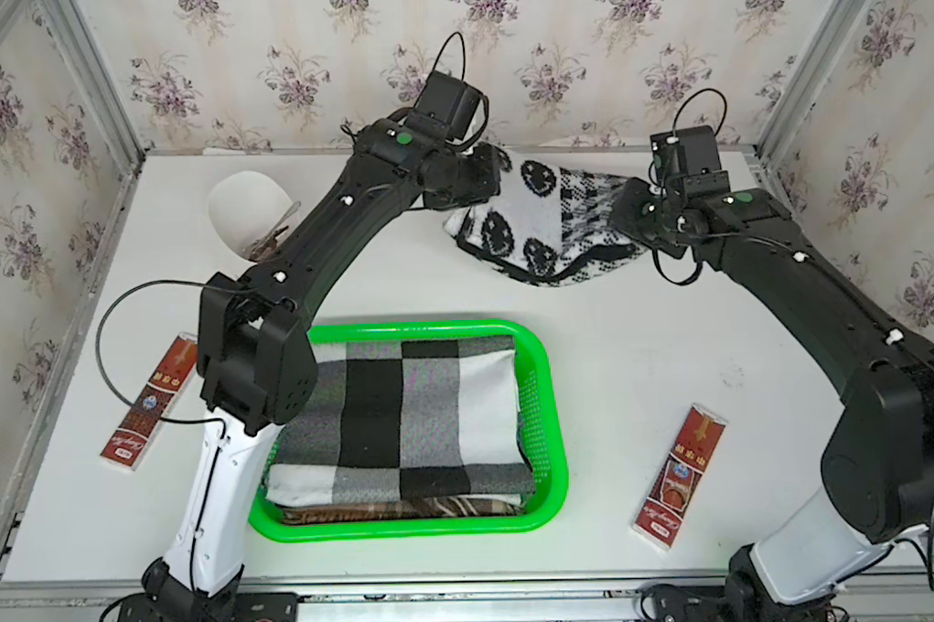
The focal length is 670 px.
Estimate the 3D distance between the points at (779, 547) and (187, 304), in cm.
58.2
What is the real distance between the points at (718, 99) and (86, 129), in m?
1.102
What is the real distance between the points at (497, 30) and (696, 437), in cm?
67.7
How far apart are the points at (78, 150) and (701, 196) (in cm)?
96.2
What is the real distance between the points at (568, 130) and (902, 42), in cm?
51.3
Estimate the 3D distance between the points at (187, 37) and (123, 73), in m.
0.143
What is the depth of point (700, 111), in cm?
124.1
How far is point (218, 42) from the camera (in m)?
1.096
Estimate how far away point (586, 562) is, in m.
0.808
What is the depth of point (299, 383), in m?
0.580
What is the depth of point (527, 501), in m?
0.794
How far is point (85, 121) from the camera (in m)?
1.121
